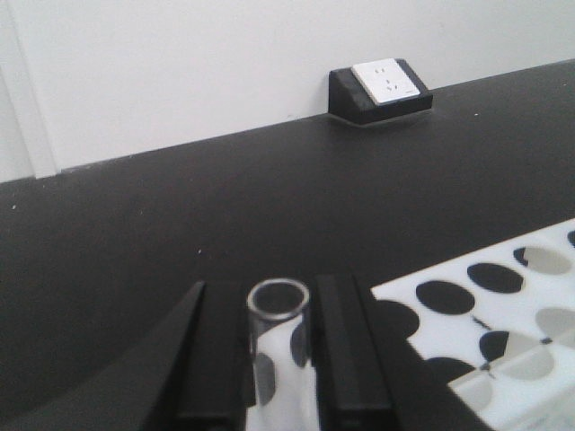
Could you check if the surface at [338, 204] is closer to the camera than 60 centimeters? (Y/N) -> Y
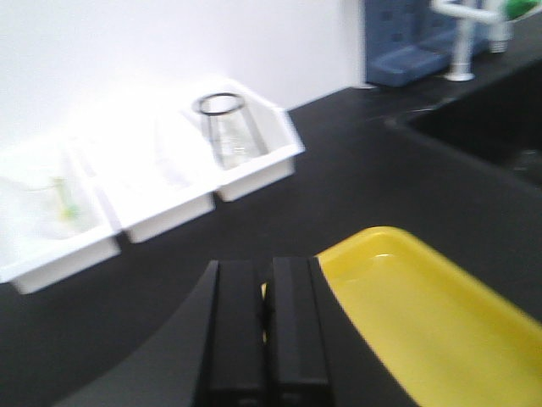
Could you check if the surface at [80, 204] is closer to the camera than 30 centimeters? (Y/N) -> N
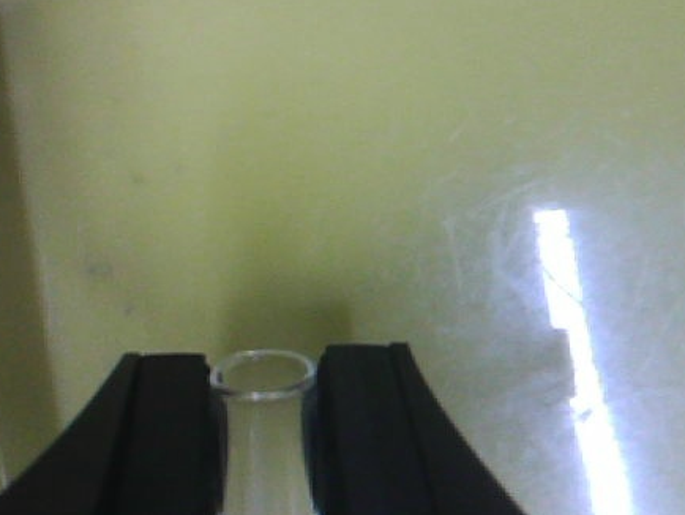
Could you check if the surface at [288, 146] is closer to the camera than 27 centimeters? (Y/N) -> Y
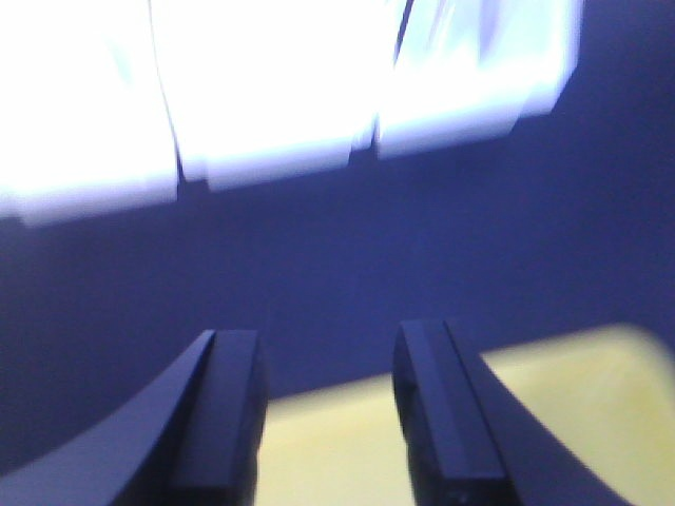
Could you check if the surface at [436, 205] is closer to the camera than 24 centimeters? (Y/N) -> N
